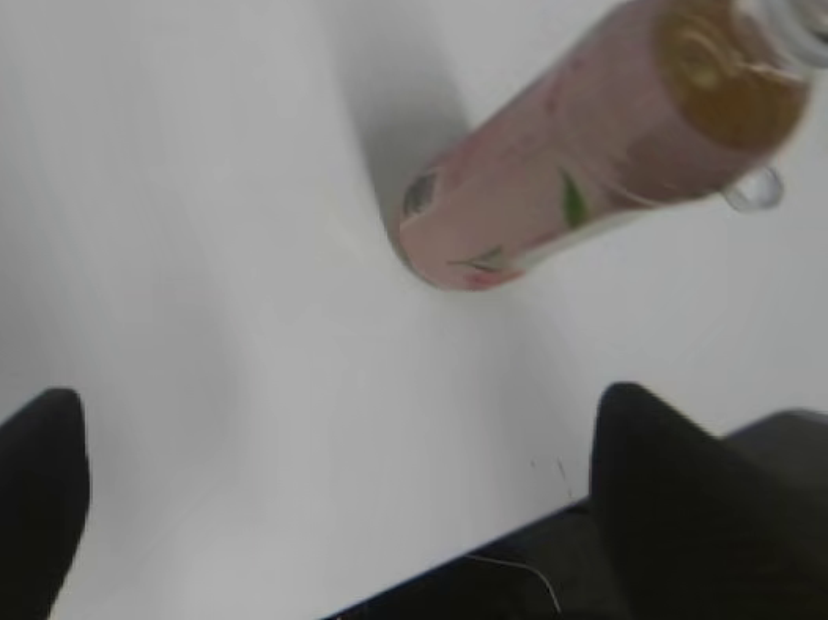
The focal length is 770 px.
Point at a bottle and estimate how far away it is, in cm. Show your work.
Pixel: (679, 96)
Edge pixels: (588, 34), (658, 206)
Apparent size = √((658 - 588)² + (206 - 34)²) = 186 px
Actual size ≈ 5.1 cm
Depth = focal length · actual size / apparent size = 770 · 5.1 / 186 = 21.1 cm
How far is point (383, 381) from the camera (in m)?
0.323
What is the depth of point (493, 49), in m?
0.386
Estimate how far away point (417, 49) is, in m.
0.373
